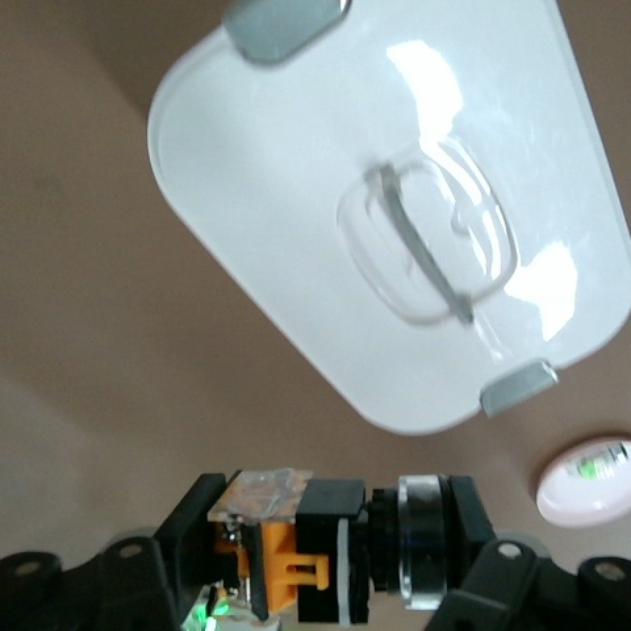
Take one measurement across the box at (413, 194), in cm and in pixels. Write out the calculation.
Actual size: about 24.7 cm
Endpoints: (213, 256), (600, 137)
Size in the image = sqrt((600 - 213)^2 + (256 - 137)^2) = 405 px
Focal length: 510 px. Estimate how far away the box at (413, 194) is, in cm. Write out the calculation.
Distance from the camera = focal length * actual size / size in the image = 510 * 24.7 / 405 = 31.1 cm
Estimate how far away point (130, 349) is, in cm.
52.4
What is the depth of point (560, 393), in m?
0.64
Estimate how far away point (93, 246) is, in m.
0.46
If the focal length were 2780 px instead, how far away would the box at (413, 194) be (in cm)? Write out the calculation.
Distance from the camera = focal length * actual size / size in the image = 2780 * 24.7 / 405 = 169.5 cm
